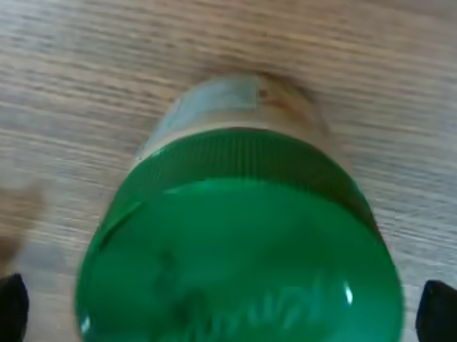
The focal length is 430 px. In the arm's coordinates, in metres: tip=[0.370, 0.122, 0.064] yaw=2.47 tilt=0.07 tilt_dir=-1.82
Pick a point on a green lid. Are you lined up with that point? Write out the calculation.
Green lid: at (239, 276)
Spot straight below the gripper: (220, 299)
Error right in the image ≈ 0.003 m
Error up in the image ≈ 0.018 m
Image right, in the arm's axes = (cos(yaw), sin(yaw)) = (cos(2.47), sin(2.47)) = (-0.783, 0.622)
Image up, in the arm's axes = (-sin(yaw), cos(yaw)) = (-0.622, -0.783)
Move = error right · image right + error up · image up = 0.003 · (-0.783, 0.622) + 0.018 · (-0.622, -0.783) = (-0.014, -0.012) m
New position = tip + move = (0.370, 0.122) + (-0.014, -0.012) = (0.356, 0.110) m
Length of the move = √((-0.014)² + (-0.012)²) = 0.018 m
Lined up (within 0.02 m)? 0.018 < 0.02, so yes
